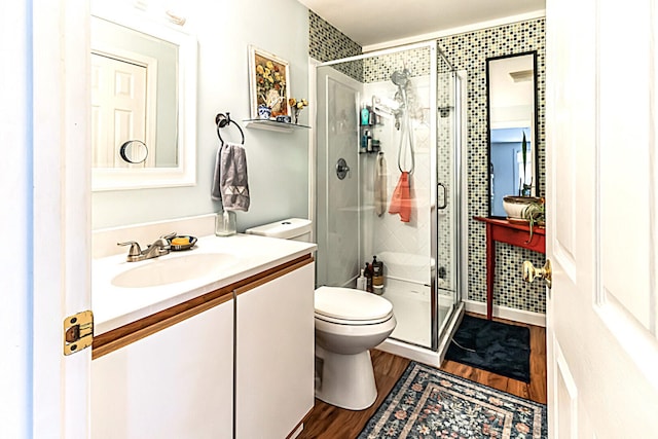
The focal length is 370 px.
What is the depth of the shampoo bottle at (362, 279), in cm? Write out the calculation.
Opposite edges: (362, 268), (361, 290)
Real size ≈ 16.7 cm
Size in the image = √((362 − 361)² + (290 − 268)²) = 22 px
Depth = focal length × real size ÷ size in the image = 370 × 16.7 ÷ 22 = 280.9 cm
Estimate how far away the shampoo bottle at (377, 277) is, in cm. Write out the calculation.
Opposite edges: (376, 255), (376, 294)
Real size ≈ 29.1 cm
Size in the image = 294 − 255 = 39 px
Depth = focal length × real size ÷ size in the image = 370 × 29.1 ÷ 39 = 276.1 cm
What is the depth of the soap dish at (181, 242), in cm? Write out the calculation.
Opposite edges: (169, 241), (197, 241)
Real size ≈ 11.7 cm
Size in the image = 197 − 169 = 28 px
Depth = focal length × real size ÷ size in the image = 370 × 11.7 ÷ 28 = 154.6 cm
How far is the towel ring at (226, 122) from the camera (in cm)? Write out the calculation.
Opposite edges: (223, 112), (223, 143)
Real size ≈ 15.5 cm
Size in the image = 143 − 112 = 31 px
Depth = focal length × real size ÷ size in the image = 370 × 15.5 ÷ 31 = 185.0 cm
